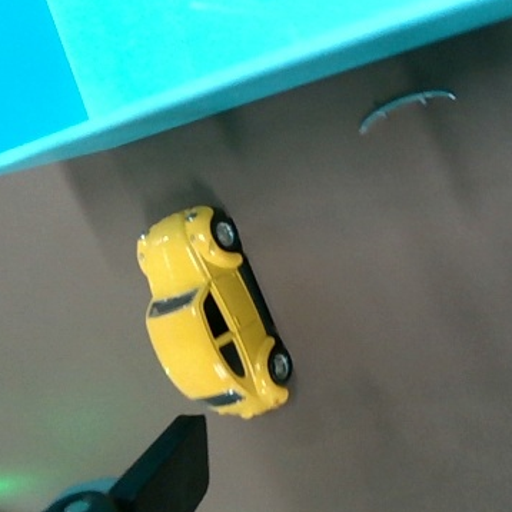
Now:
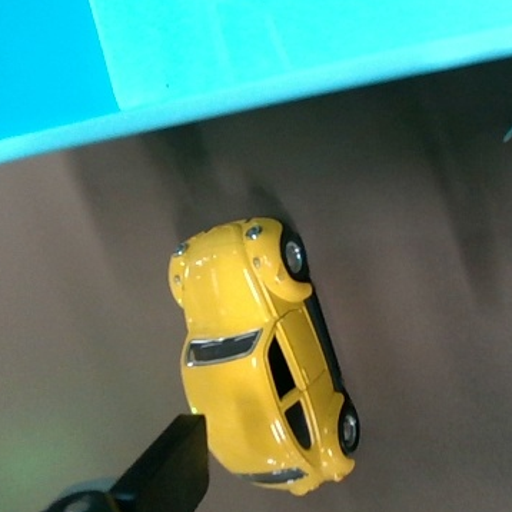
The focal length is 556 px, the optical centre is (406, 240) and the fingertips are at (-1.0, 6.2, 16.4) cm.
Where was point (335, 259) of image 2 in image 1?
[258, 234]
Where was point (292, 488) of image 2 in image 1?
[241, 412]
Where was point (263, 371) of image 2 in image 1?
[200, 317]
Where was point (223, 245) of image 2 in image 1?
[171, 228]
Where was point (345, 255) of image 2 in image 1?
[265, 230]
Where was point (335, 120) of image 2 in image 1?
[244, 126]
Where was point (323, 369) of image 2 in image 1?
[256, 318]
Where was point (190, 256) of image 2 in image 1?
[150, 239]
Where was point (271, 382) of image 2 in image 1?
[206, 325]
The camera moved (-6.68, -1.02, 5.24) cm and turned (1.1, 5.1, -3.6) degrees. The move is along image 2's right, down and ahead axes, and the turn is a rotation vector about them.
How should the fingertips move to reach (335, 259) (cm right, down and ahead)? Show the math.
In image 1: (258, 234)
Lens distortion: small
With the camera's turn undone = (258, 234) rotated by (-1.1, -5.1, 3.6) degrees = (204, 234)
Parallax in x = 204 - 335 = -131 px
Pixels from centre = 204 - 406 = -202 px
Depth = (focal length * move right - pixels from centre * move ahead) / parallax = (556 * (-6.68) - (-202) * 5.24) / (-131) = (-3714.08 - (-1058.48)) / (-131) = -2655.6 / (-131) = 20.3 cm
Right of the camera = (x - centre x) * depth / focal length = (335 - 406) * 20.3 / 556 = -2.6 cm
Down from the camera = (y - centre y) * depth / focal length = (259 - 240) * 20.3 / 556 = 0.7 cm
Offset = (right, down, depth) - fingertips = (-2.6, 0.7, 20.3) - (-1.0, 6.2, 16.4) = (-1.6, -5.5, 3.9) cm
Between the fingers? no
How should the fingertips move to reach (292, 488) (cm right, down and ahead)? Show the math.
In image 1: (241, 412)
Lens distortion: small
With the camera's turn undone = (241, 412) rotated by (-1.1, -5.1, 3.6) degrees = (173, 417)
Parallax in x = 173 - 292 = -119 px
Pixels from centre = 173 - 406 = -233 px
Depth = (focal length * move right - pixels from centre * move ahead) / parallax = (556 * (-6.68) - (-233) * 5.24) / (-119) = (-3714.08 - (-1220.92)) / (-119) = -2493.16 / (-119) = 21.0 cm
Right of the camera = (x - centre x) * depth / focal length = (292 - 406) * 21.0 / 556 = -4.3 cm
Down from the camera = (y - centre y) * depth / focal length = (488 - 240) * 21.0 / 556 = 9.4 cm
Offset = (right, down, depth) - fingertips = (-4.3, 9.4, 21.0) - (-1.0, 6.2, 16.4) = (-3.3, 3.2, 4.6) cm
Between the fingers? no
